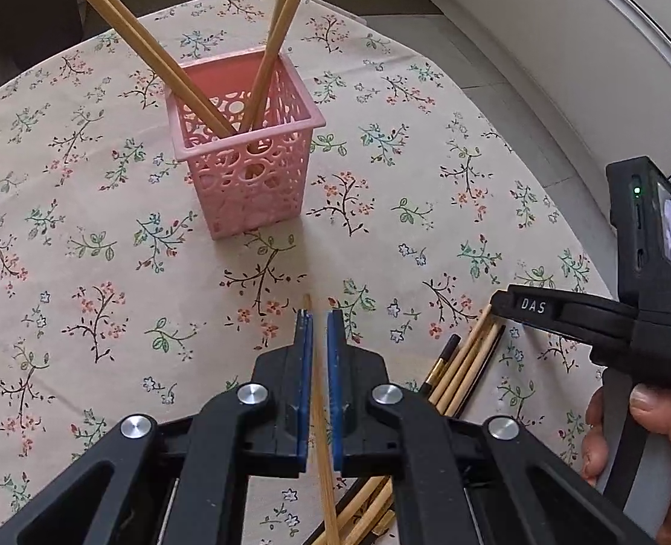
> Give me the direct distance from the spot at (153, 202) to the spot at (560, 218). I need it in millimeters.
~367 millimeters.
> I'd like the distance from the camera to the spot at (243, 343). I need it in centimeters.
~23.3 centimeters.
